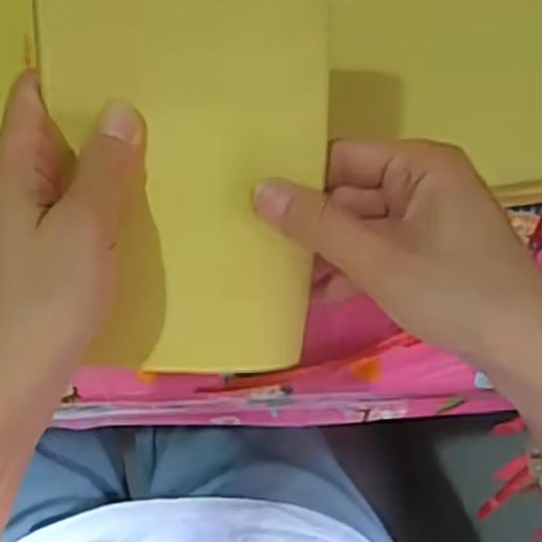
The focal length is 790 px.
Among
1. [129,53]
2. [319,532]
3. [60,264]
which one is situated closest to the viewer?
[60,264]

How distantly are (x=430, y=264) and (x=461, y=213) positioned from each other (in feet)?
0.08

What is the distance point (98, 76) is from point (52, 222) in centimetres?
6.7

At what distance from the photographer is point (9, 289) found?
0.877ft

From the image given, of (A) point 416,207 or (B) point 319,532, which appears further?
(B) point 319,532

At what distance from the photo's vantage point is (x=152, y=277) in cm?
32.0

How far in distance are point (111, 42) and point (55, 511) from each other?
406mm

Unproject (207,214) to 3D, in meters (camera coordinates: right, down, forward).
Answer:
(-0.026, -0.023, 0.321)

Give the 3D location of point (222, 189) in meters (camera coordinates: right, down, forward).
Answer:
(-0.020, -0.033, 0.321)

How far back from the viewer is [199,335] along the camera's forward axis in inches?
12.83

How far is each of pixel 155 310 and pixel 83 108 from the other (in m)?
0.09

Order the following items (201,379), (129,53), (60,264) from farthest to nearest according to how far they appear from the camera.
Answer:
(201,379) → (129,53) → (60,264)

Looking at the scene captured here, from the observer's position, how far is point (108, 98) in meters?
0.30

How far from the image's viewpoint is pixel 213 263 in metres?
0.32

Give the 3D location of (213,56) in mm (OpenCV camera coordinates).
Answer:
(-23, -86, 310)

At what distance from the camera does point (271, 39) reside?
1.015ft

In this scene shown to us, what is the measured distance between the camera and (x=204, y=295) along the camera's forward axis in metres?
0.32

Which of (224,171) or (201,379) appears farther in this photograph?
(201,379)

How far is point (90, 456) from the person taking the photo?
0.64 meters

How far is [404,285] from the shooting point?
0.30 meters

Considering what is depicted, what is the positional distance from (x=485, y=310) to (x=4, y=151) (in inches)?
7.15

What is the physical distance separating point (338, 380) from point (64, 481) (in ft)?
0.86

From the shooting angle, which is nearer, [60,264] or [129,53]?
[60,264]
